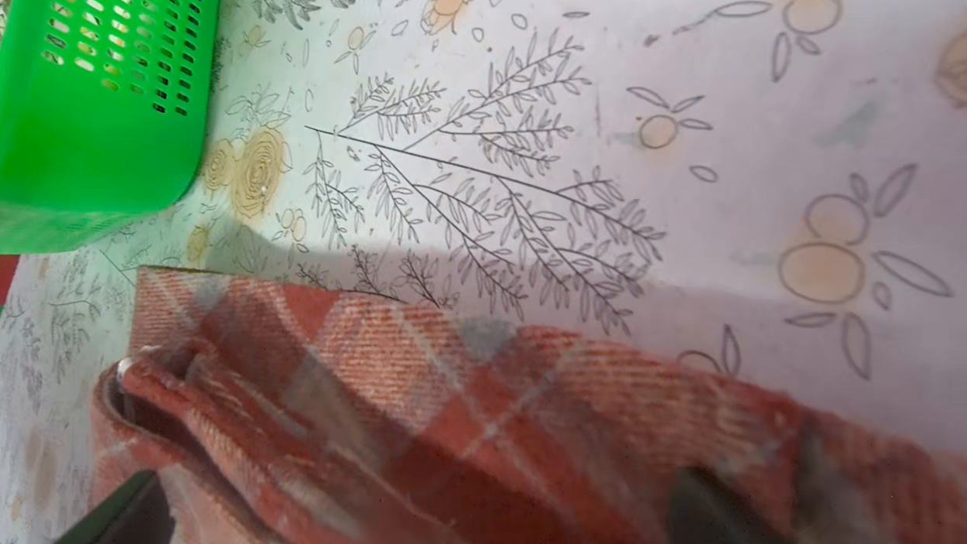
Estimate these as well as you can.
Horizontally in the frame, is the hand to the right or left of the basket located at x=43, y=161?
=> Right.
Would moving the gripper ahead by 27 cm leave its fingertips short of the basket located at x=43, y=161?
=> No.
